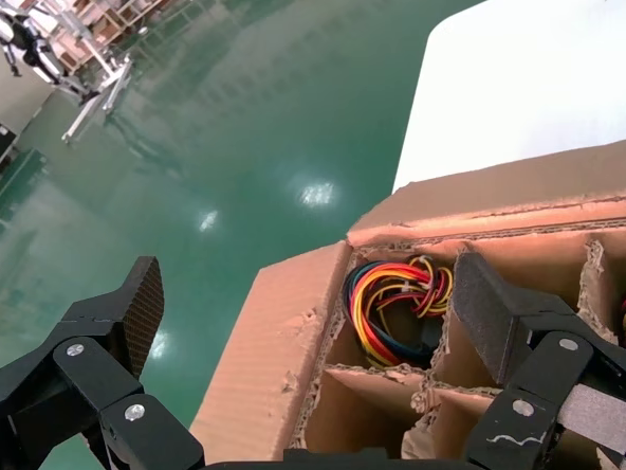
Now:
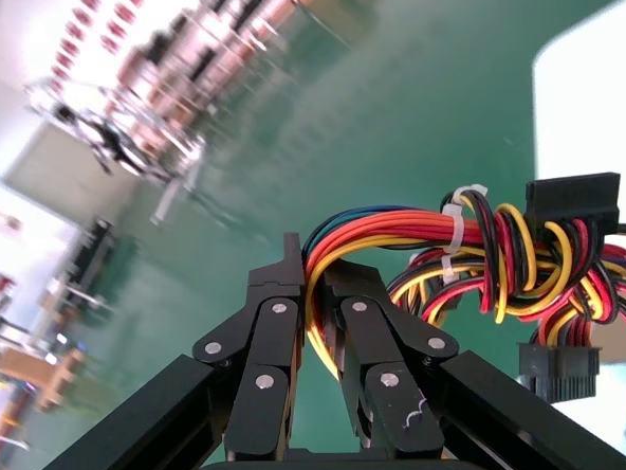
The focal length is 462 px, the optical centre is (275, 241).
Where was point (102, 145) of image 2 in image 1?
[13, 43]
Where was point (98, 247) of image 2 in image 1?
[0, 156]
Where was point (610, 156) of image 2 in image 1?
[463, 122]
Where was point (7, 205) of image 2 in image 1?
out of view
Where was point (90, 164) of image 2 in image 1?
out of view
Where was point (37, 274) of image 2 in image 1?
out of view
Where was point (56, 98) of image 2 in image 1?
out of view
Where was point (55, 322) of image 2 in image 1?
out of view
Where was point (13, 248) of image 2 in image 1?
out of view
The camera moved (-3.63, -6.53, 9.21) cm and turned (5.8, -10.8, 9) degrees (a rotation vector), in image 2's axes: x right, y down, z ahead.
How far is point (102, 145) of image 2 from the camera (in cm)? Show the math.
In image 1: (13, 43)
Lens distortion: small
With the camera's turn undone = (13, 43) rotated by (-5.8, 10.8, -9) degrees = (104, 142)
Parallax in y = 142 - 145 = -3 px, too small to triangulate
Estimated depth ~ 524.1 cm
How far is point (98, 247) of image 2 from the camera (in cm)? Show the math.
In image 1: (0, 156)
Lens distortion: small
With the camera's turn undone = (0, 156) rotated by (-5.8, 10.8, -9) degrees = (103, 242)
Parallax in x = 103 - 98 = 5 px, too small to triangulate
Estimated depth ~ 665.9 cm
